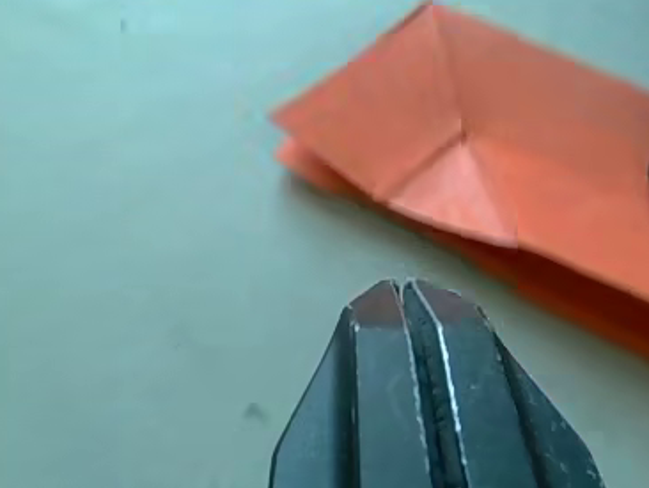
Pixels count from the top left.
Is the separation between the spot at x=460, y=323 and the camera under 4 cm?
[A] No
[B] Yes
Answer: [A] No
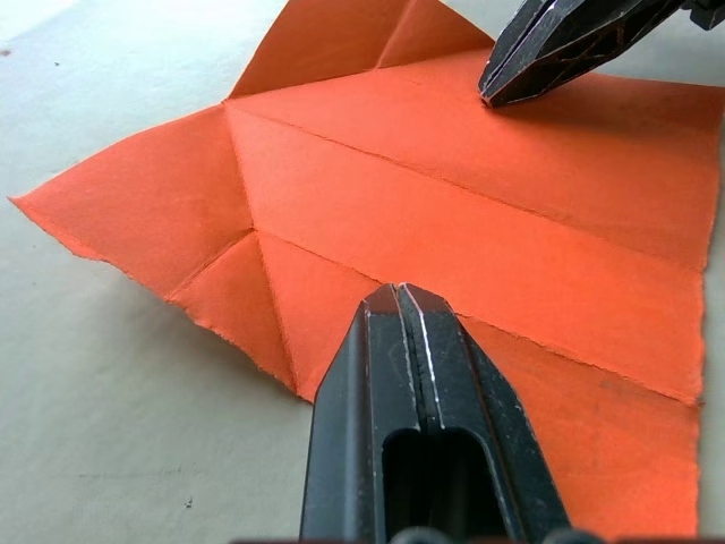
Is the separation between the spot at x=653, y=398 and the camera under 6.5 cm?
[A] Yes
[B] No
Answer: [B] No
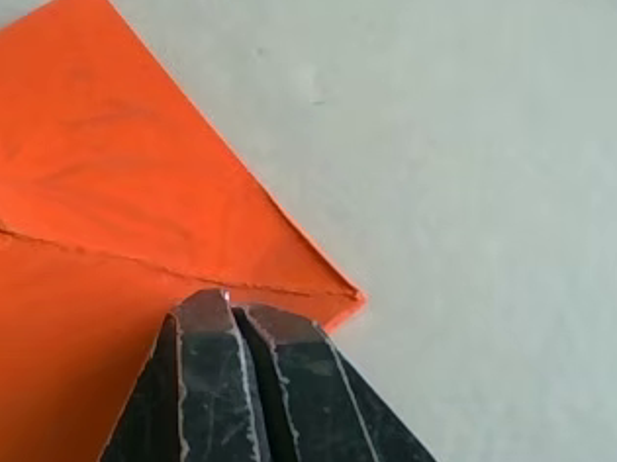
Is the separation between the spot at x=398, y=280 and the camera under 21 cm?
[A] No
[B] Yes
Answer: [B] Yes
